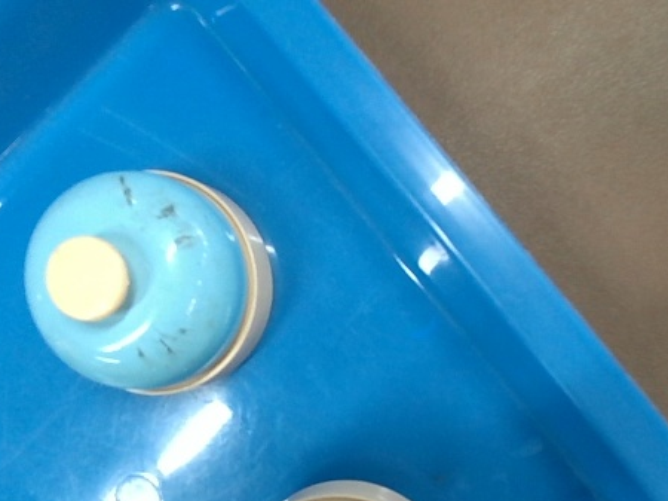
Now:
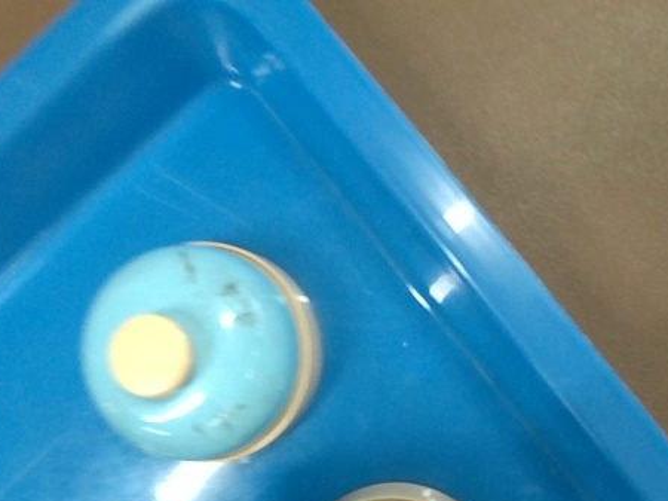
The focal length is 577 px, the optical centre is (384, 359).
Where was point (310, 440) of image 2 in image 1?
[266, 372]
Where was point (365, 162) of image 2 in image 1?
[304, 80]
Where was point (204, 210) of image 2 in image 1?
[152, 141]
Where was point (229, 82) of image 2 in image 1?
[176, 8]
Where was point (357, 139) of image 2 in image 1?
[294, 55]
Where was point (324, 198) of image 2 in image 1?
[272, 126]
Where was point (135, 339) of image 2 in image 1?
[72, 262]
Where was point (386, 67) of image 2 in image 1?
out of view
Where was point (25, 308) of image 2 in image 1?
out of view
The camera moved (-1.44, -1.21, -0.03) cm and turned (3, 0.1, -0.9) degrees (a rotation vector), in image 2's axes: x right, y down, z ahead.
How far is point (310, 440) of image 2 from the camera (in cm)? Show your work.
Match in image 1: (266, 372)
Lens distortion: small
With the camera's turn undone = (266, 372) rotated by (-3, -0.1, 0.9) degrees = (264, 400)
Disparity in x = 264 - 310 = -46 px
Pixels from centre = 264 - 384 = -120 px
Depth = (focal length * move right - pixels from centre * move ahead) / disparity = (577 * (-1.44) - (-120) * (-0.03)) / (-46) = (-830.88 - 3.6) / (-46) = -834.48 / (-46) = 18.1 cm
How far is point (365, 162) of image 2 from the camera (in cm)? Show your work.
Match in image 1: (304, 80)
Lens distortion: small
With the camera's turn undone = (304, 80) rotated by (-3, -0.1, 0.9) degrees = (309, 115)
Disparity in x = 309 - 365 = -56 px
Pixels from centre = 309 - 384 = -75 px
Depth = (focal length * move right - pixels from centre * move ahead) / disparity = (577 * (-1.44) - (-75) * (-0.03)) / (-56) = (-830.88 - 2.25) / (-56) = -833.13 / (-56) = 14.9 cm
